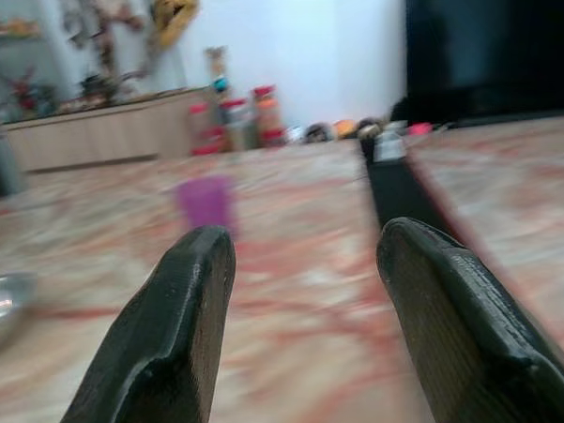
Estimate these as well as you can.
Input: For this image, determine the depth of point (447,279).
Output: 0.068 m.
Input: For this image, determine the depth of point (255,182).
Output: 0.862 m.
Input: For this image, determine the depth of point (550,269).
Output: 0.382 m.
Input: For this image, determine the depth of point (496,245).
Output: 0.442 m.
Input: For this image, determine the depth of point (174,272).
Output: 0.071 m.
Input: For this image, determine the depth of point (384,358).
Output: 0.303 m.
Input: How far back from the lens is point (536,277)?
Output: 0.373 m.
